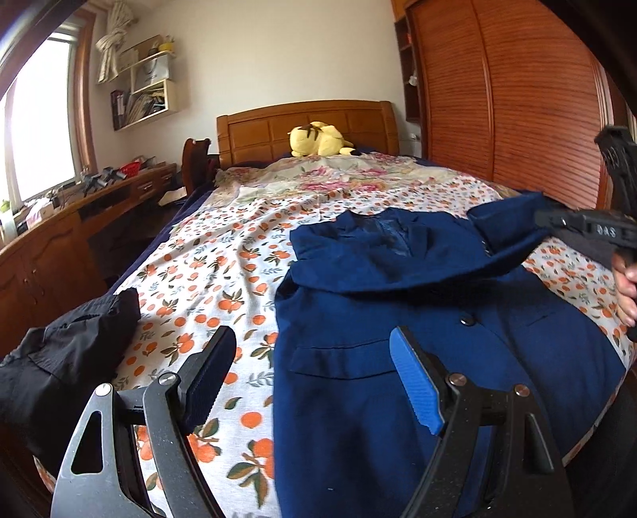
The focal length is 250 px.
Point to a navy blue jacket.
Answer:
[421,337]

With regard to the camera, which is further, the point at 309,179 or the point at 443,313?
the point at 309,179

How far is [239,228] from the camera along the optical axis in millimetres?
621

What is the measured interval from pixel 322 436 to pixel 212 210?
0.92 metres

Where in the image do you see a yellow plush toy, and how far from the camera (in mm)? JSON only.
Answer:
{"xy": [319, 140], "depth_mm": 1530}

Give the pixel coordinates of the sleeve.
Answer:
[502, 227]

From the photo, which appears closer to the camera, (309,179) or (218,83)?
(309,179)

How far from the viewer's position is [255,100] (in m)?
1.59

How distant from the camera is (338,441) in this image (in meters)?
0.15

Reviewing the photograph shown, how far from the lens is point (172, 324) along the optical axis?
33.4 centimetres

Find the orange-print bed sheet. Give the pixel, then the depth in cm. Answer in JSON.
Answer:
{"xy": [223, 263], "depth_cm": 49.1}

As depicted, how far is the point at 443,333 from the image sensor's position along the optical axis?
252 mm

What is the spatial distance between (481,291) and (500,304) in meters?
0.04

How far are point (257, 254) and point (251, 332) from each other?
23.0cm

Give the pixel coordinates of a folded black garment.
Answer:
(68, 359)

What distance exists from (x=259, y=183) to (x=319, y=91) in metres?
1.06

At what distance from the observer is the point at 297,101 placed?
1.64m

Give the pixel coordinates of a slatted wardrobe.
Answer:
(518, 100)

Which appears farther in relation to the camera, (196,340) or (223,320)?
(223,320)

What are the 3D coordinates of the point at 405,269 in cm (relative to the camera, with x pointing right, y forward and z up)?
(15.6, 38.9, -0.1)

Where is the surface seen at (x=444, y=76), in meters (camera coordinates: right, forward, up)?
(0.852, 1.038, 1.235)

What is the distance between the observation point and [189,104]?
150.6 cm

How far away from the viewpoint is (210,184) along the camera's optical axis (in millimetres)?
1316
